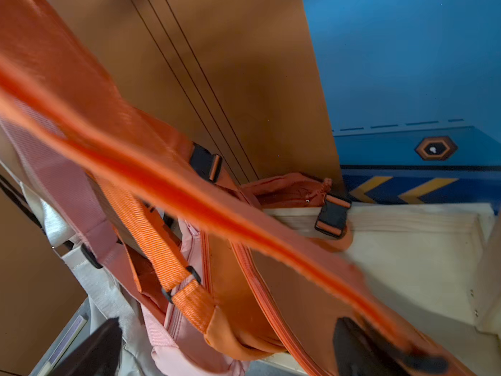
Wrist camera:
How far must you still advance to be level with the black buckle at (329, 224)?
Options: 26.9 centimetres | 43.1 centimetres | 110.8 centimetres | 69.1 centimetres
26.9 centimetres
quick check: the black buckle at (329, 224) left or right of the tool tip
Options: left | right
right
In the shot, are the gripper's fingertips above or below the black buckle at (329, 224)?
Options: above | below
below
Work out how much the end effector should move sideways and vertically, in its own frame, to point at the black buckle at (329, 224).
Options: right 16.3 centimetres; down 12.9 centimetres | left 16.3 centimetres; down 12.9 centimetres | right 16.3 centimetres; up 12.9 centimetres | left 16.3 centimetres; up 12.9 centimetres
right 16.3 centimetres; down 12.9 centimetres
